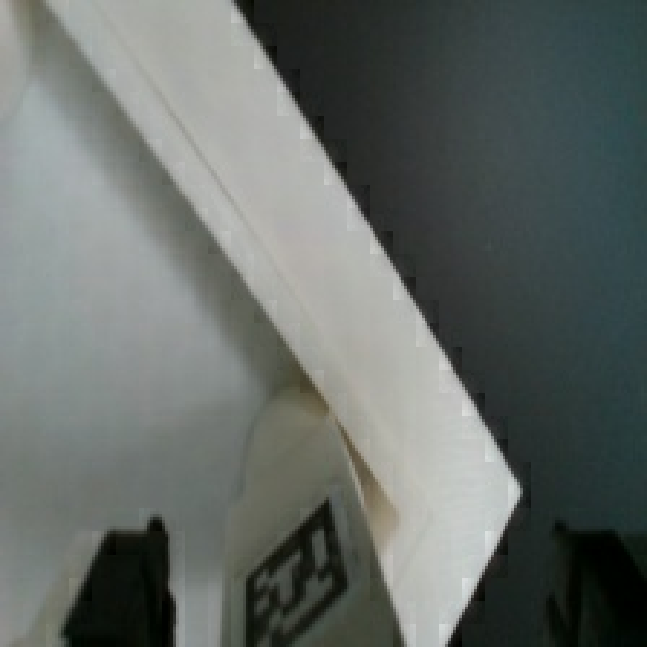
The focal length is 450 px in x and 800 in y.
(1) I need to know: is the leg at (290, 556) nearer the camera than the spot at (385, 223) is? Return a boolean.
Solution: true
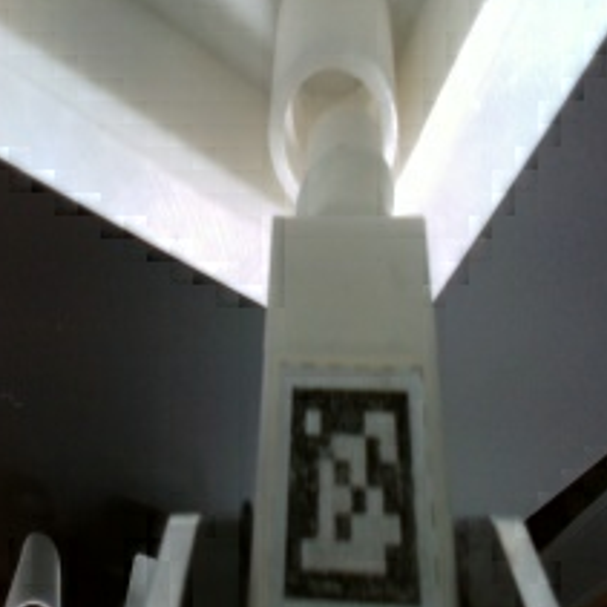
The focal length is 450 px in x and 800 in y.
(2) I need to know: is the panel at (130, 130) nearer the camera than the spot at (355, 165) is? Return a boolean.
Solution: false
